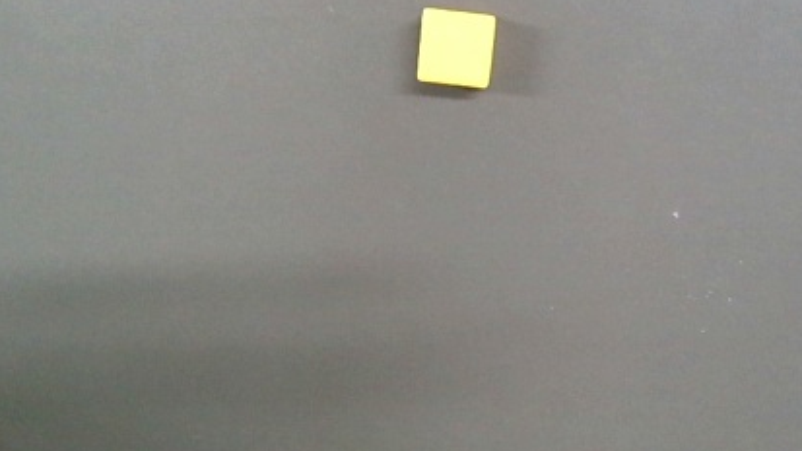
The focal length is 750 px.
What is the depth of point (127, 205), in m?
0.613
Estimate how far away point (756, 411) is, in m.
0.639
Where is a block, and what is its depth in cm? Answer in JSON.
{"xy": [459, 39], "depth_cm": 52.3}
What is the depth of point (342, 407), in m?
0.652
